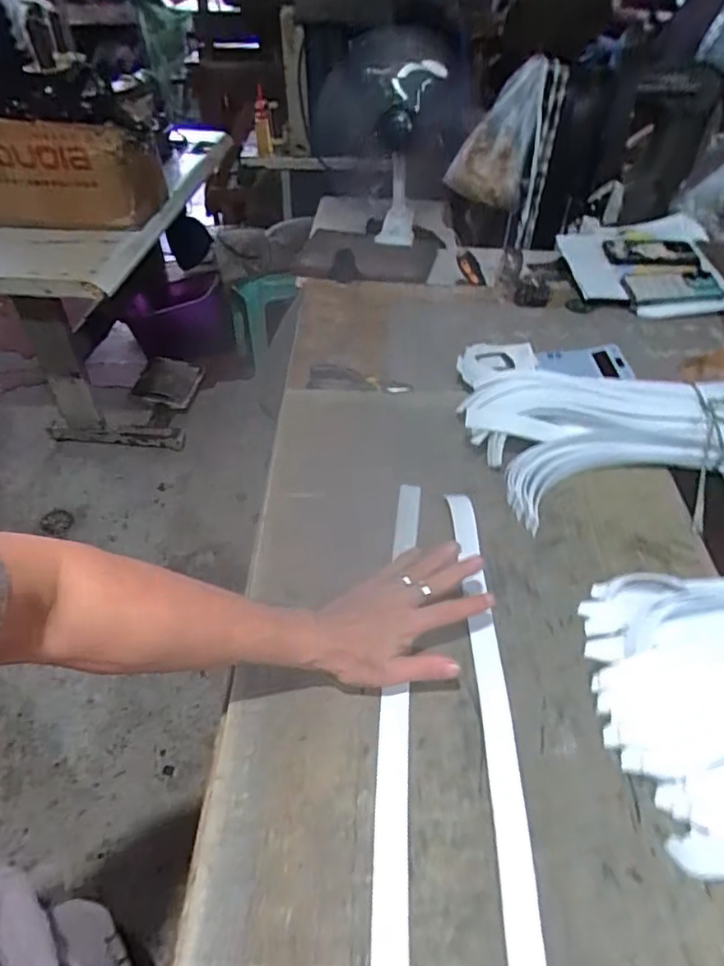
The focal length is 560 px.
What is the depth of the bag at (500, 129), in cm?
130.1
